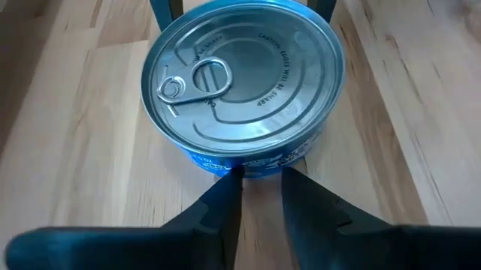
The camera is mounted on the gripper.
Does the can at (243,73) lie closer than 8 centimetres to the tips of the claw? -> Yep.
